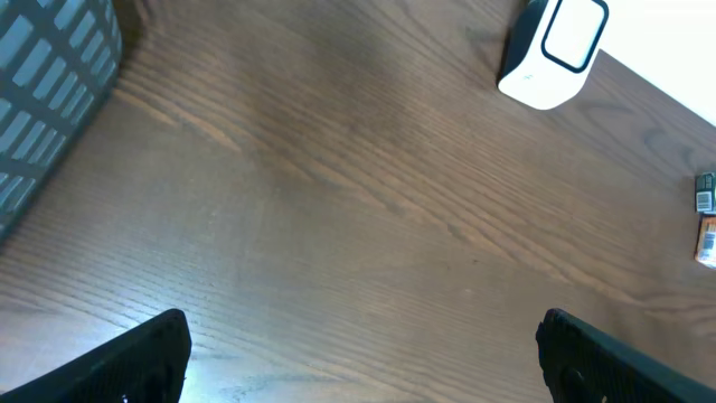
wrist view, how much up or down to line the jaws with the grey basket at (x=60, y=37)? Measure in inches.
up 2.6 in

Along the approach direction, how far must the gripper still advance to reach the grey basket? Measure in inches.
5.8 in

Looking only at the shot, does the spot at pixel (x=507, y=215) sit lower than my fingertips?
no

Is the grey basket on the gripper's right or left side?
left

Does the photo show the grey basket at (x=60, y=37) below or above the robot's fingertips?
above

